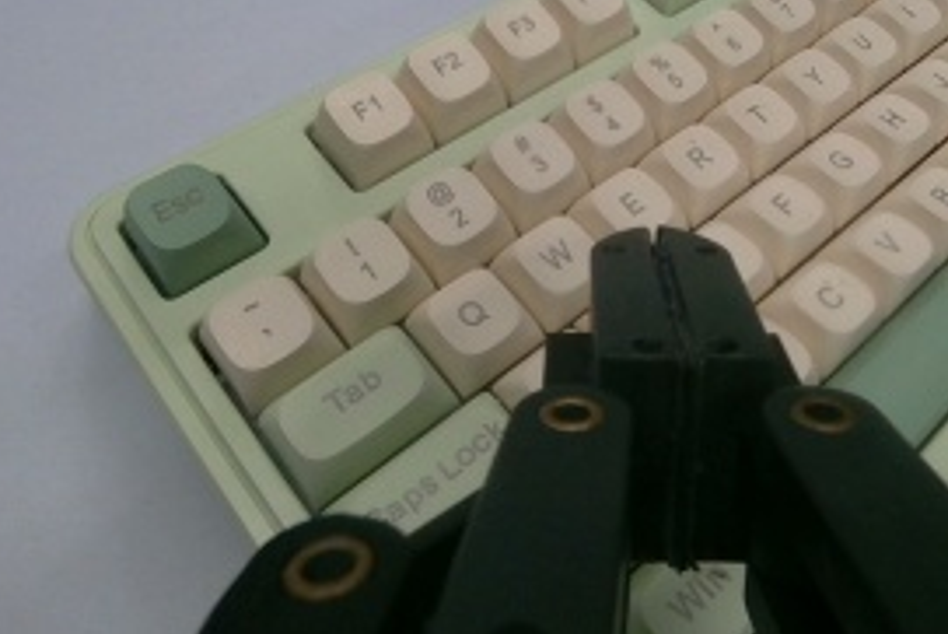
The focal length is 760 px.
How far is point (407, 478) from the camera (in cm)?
11.5
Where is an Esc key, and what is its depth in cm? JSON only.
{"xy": [190, 225], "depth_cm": 12.9}
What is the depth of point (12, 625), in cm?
12.6
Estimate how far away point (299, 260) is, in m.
0.137
